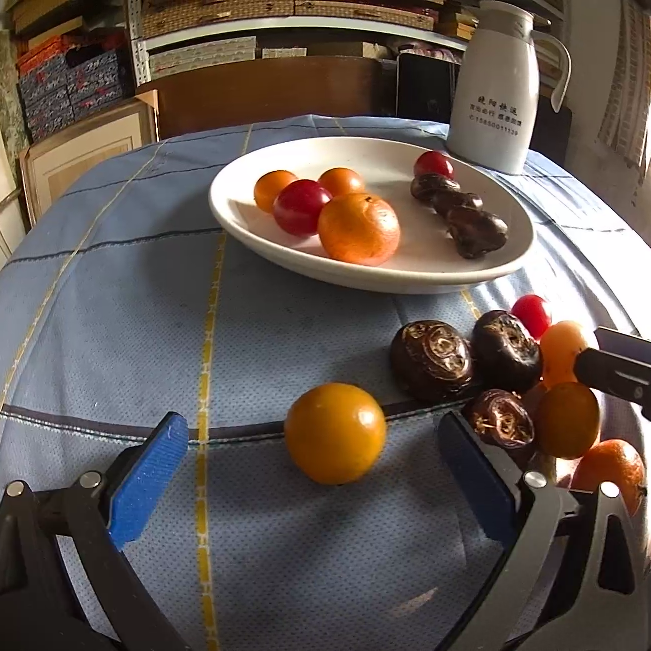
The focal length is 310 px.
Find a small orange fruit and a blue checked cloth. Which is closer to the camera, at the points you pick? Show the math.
Small orange fruit: at (334, 433), depth ≈ 9.4 cm
Blue checked cloth: at (116, 326), depth ≈ 16.4 cm
Comparison: 9.4 < 16.4
Closer to the camera: small orange fruit
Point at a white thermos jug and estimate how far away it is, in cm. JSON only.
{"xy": [492, 104], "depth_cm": 29.4}
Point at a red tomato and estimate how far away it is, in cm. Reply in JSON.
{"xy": [532, 315], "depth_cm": 14.3}
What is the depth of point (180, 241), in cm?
22.0
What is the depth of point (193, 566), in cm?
8.6
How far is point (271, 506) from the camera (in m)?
0.105
